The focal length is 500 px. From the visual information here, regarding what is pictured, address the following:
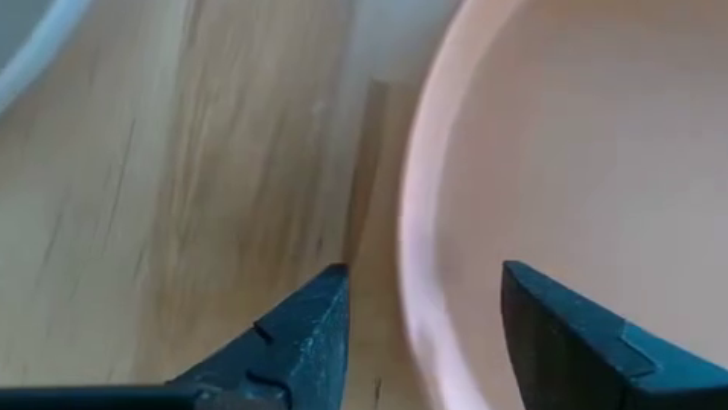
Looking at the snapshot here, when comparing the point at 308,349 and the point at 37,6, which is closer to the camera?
the point at 308,349

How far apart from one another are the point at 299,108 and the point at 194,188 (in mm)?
31

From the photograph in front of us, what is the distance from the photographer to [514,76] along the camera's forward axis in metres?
0.120

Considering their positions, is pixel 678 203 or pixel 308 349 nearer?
pixel 308 349

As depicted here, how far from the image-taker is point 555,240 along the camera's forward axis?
0.123 m

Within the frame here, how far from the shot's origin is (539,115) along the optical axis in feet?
0.397

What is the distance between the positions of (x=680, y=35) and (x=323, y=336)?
0.118 metres

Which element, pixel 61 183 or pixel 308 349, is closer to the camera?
pixel 308 349

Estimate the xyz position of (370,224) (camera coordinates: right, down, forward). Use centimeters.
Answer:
(0.2, 0.5, 12.0)

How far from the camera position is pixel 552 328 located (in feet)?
0.261

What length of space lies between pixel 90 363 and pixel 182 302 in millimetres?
25

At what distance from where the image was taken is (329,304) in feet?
0.272

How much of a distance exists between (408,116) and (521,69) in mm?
31

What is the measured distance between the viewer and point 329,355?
0.080 metres

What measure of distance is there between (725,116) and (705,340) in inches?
2.32

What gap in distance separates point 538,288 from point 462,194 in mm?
36

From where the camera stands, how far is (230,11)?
0.116 metres

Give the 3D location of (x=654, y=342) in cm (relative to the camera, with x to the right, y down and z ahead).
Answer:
(4.2, 2.0, 6.9)

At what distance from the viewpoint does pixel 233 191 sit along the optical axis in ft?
0.384

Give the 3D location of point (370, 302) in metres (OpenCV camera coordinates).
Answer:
(0.002, 0.024, 0.120)

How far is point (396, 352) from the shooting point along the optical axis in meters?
0.121
